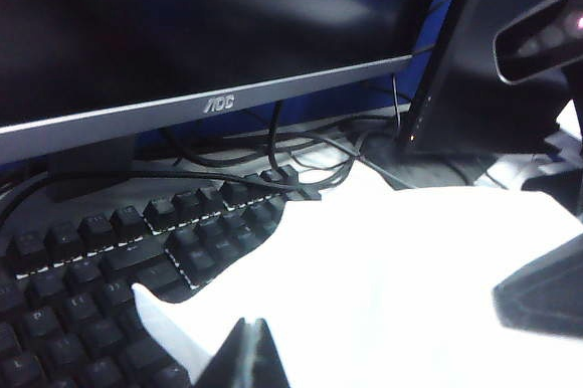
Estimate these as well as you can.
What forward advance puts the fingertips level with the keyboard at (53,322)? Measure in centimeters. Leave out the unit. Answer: 8.9
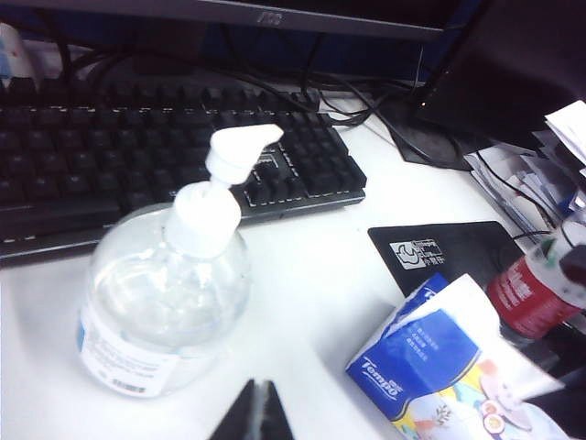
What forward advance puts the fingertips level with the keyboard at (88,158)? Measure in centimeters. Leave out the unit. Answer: 20.3
